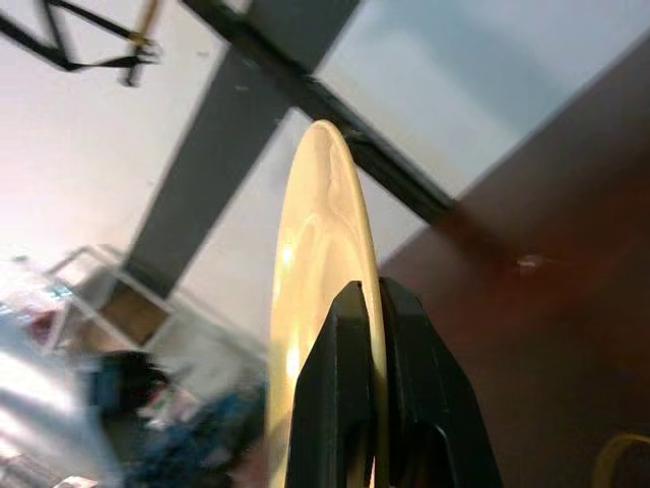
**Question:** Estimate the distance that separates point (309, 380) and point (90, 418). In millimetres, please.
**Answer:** 213 millimetres

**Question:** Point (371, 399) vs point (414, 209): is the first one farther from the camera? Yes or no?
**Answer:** no

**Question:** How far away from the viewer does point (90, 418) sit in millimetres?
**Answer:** 226 millimetres

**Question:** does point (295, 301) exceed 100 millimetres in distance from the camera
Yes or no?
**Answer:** yes

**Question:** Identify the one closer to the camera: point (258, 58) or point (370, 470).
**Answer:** point (370, 470)

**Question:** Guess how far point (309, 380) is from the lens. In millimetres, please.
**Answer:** 72 millimetres

